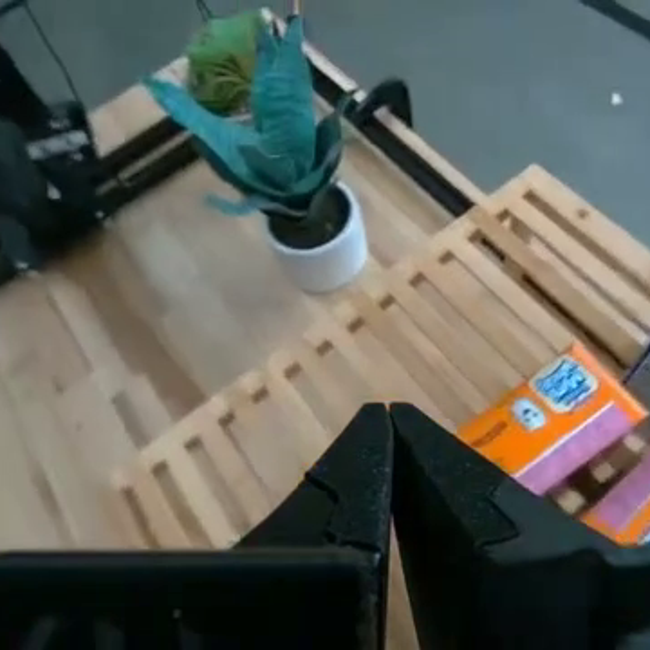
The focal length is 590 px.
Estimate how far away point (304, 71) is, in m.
0.497
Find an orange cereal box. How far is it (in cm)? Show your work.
Pixel: (557, 421)
Opposite edges: (523, 385), (582, 465)
Apparent size = sqrt((582 - 523)^2 + (465 - 385)^2) = 99 px
Real size ≈ 3.8 cm
Distance = focal length * real size / apparent size = 590 * 3.8 / 99 = 22.6 cm
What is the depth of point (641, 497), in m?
0.213
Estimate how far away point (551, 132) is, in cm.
171.5
